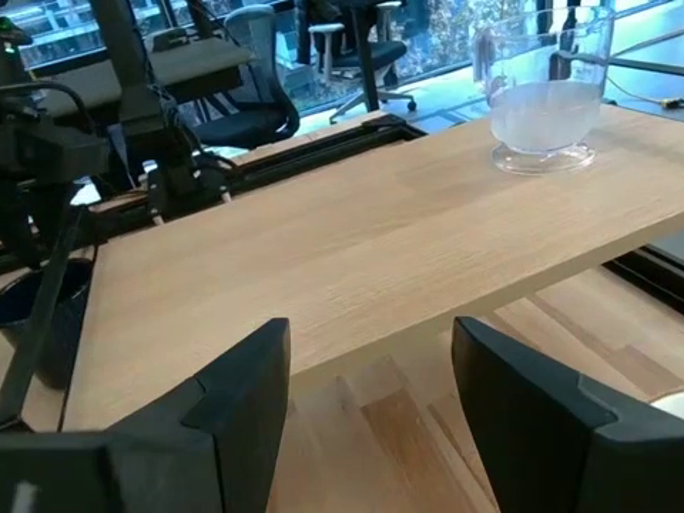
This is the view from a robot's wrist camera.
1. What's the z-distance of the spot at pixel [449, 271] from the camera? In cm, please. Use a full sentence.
The spot at pixel [449, 271] has a depth from the camera of 23.3 cm.
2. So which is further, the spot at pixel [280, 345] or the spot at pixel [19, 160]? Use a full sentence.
Given the spot at pixel [280, 345] and the spot at pixel [19, 160], the farther one from the lens is the spot at pixel [19, 160].
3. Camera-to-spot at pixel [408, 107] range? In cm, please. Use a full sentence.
The distance from the camera to the spot at pixel [408, 107] comes out to 338.4 cm.
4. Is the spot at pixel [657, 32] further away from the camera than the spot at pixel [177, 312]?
Yes
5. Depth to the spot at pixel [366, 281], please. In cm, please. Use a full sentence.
The distance from the camera to the spot at pixel [366, 281] is 23.9 cm.
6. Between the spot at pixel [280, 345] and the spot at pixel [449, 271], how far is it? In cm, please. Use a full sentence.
Measured point to point, the spot at pixel [449, 271] and the spot at pixel [280, 345] are 15.8 cm apart.
